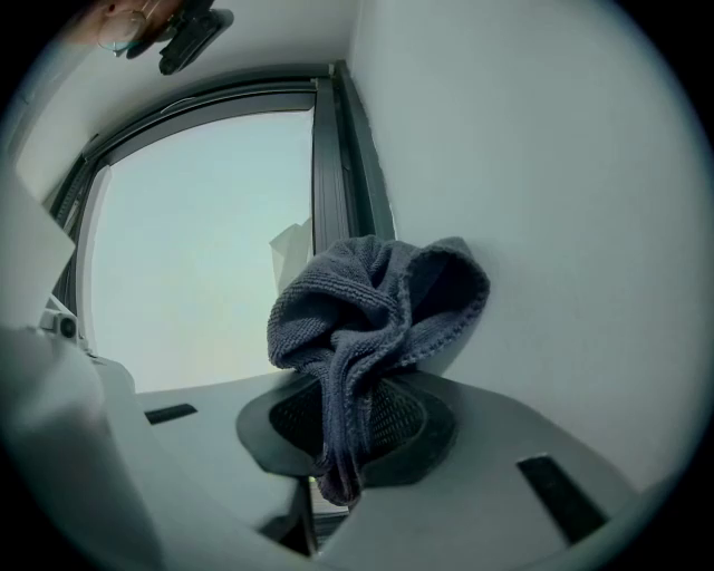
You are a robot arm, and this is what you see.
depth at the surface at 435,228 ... 9.4 centimetres
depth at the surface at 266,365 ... 26.3 centimetres
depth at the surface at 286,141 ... 31.1 centimetres
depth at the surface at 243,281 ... 26.8 centimetres
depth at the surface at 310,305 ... 8.9 centimetres
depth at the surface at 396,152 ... 12.0 centimetres
